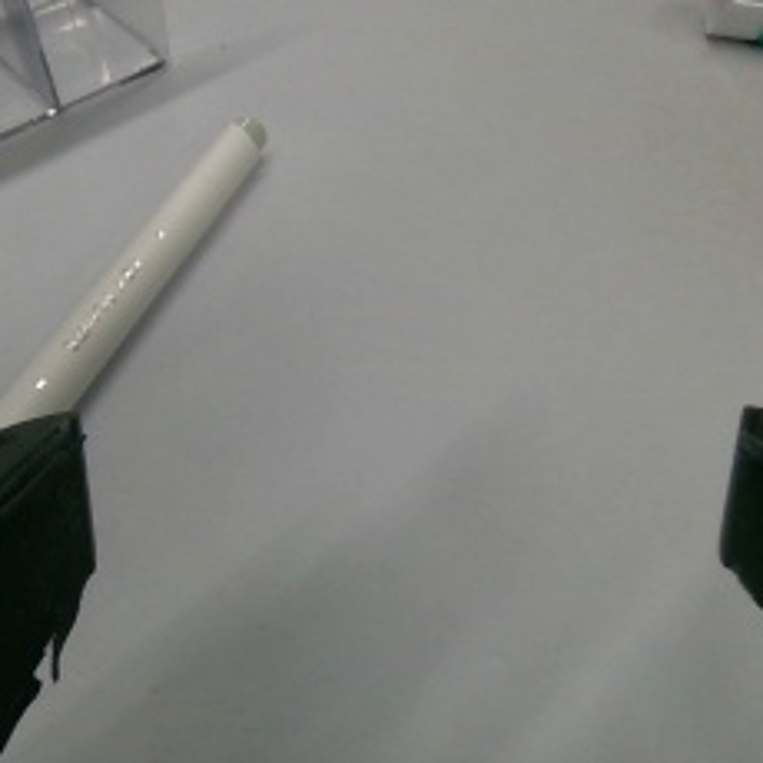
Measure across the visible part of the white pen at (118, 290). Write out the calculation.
True size ≈ 1.2 cm
Edges: (104, 278), (145, 312)
Apparent size = √((145 − 104)² + (312 − 278)²) = 53 px
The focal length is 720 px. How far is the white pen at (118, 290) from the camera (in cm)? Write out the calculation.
Depth = focal length × true size ÷ apparent size = 720 × 1.2 ÷ 53 = 16.3 cm
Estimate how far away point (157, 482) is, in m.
0.15
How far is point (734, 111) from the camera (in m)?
0.23
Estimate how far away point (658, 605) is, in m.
0.14
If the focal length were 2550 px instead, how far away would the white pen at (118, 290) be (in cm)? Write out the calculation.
Depth = focal length × true size ÷ apparent size = 2550 × 1.2 ÷ 53 = 57.7 cm
